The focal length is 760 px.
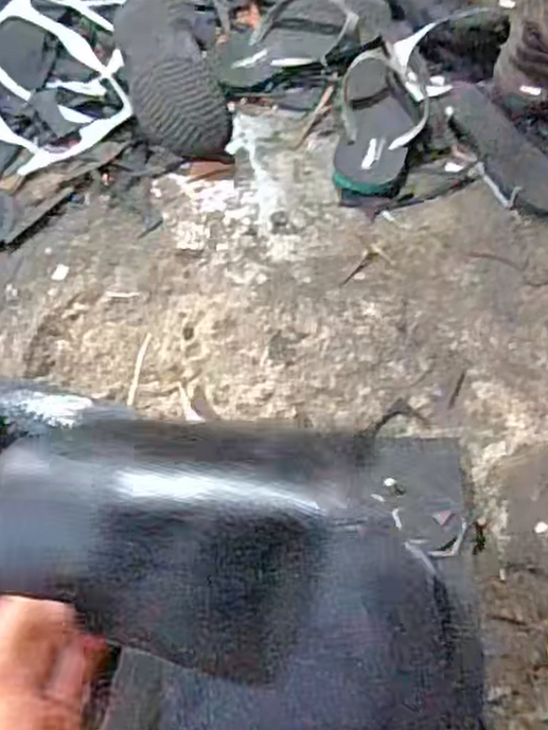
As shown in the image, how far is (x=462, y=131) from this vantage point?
0.96m

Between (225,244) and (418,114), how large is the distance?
1.035ft

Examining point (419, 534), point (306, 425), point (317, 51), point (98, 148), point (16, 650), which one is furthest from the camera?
point (317, 51)

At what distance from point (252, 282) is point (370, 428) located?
214mm

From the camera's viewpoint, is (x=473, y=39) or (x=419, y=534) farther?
(x=473, y=39)

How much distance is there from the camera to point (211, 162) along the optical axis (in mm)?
923

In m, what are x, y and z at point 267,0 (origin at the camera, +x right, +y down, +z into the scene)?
(-0.009, -0.527, 1.096)

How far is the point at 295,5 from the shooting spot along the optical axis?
1.05 meters

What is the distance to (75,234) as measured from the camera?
0.85 m

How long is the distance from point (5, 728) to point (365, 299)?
1.925ft

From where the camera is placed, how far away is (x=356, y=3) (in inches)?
40.85

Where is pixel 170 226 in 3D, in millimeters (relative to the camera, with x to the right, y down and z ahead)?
(-119, -159, 871)

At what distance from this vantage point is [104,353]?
2.572 ft

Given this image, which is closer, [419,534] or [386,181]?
[419,534]

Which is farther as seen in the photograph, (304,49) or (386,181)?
(304,49)

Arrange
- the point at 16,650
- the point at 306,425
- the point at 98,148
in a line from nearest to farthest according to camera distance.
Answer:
the point at 16,650
the point at 306,425
the point at 98,148

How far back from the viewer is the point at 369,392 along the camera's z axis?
76.6cm

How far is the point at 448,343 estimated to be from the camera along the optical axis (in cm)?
79.4

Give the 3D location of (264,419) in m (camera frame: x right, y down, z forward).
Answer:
(-0.009, 0.053, 0.747)

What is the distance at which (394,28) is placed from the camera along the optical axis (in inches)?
40.25

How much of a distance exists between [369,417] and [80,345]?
0.30m

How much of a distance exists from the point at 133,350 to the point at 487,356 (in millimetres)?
366

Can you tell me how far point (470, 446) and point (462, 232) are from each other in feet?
0.91
